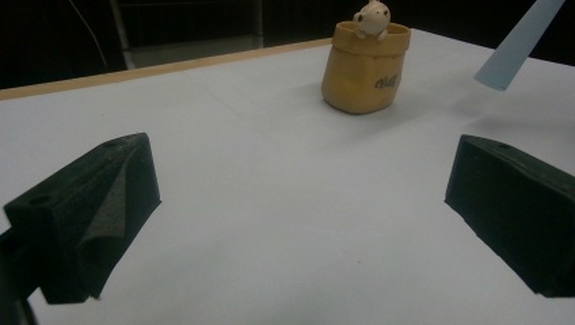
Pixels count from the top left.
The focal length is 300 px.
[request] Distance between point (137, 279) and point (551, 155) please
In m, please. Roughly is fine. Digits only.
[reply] 0.33
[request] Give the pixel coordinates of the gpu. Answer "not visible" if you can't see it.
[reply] not visible
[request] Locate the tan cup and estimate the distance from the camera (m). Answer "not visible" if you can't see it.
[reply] (365, 68), 0.28 meters
